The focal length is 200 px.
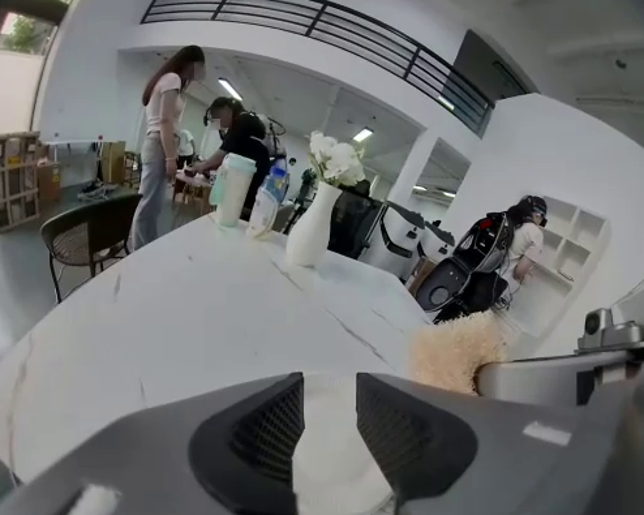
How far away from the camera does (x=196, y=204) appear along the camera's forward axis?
298.6cm

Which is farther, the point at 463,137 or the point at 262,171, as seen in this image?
the point at 463,137

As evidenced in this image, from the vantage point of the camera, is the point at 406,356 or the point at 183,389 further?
the point at 406,356

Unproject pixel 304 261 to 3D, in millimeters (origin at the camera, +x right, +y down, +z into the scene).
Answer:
(-44, 9, 493)

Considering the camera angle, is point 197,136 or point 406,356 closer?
point 406,356

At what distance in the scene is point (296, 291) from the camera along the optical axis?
15.05 inches

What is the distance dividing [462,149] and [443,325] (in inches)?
156.06

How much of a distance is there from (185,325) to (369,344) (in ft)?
0.93

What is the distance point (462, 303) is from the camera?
1.12 metres

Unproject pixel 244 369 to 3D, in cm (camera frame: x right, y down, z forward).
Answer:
(-8.8, 12.4, 19.1)

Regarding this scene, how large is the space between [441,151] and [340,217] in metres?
2.71

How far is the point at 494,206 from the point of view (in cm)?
210.3

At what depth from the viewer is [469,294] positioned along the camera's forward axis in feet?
3.67

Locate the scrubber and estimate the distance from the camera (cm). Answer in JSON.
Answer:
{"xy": [449, 353], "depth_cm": 10.8}

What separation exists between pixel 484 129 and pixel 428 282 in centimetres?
352.1

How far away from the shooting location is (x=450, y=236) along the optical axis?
7.947ft

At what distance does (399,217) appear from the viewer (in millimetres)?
2111

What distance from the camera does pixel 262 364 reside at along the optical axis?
0.676 feet
